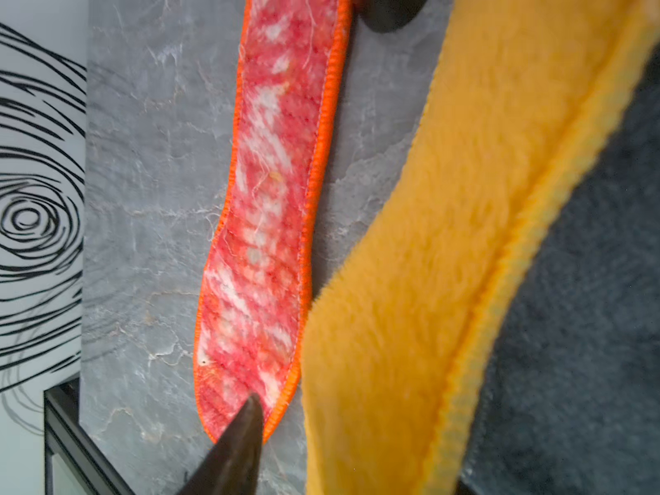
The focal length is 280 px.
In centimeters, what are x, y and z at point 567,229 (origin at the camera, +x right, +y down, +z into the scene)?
(7.2, -0.5, 8.7)

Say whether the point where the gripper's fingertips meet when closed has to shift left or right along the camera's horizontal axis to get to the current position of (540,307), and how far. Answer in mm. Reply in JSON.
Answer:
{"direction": "right", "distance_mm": 71}

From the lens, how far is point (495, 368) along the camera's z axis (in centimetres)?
9.6

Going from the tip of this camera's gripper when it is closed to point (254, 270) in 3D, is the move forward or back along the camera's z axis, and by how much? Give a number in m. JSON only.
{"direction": "forward", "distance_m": 0.044}

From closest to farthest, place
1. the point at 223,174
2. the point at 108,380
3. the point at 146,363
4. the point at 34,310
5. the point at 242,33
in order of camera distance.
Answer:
the point at 242,33, the point at 223,174, the point at 146,363, the point at 108,380, the point at 34,310

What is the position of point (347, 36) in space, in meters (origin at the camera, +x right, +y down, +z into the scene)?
(0.006, -0.077, 0.109)

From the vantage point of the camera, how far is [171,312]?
0.604 ft

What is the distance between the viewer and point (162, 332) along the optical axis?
7.51 inches

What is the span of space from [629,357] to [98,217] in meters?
0.316

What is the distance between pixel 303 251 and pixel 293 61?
7.6cm

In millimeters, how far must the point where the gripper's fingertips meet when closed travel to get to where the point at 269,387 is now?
53

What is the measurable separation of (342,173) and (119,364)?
0.789ft

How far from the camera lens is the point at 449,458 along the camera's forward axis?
0.218 feet

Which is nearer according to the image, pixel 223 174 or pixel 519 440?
pixel 519 440

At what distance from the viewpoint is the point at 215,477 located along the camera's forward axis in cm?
5.9

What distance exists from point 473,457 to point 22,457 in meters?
0.477

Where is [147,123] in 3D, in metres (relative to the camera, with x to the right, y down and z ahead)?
(-0.122, -0.078, 0.181)

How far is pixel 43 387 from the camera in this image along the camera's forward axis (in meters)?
0.299

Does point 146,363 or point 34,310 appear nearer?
point 146,363

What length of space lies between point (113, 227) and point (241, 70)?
0.538 ft

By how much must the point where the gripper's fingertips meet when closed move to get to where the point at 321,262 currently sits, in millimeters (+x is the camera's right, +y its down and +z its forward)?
(-1, -45, 34)

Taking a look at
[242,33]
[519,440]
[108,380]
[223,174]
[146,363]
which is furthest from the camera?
[108,380]

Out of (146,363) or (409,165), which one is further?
(146,363)

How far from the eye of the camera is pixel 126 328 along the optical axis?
0.700 feet

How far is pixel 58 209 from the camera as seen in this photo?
27.5 cm

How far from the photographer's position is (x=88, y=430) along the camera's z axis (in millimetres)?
261
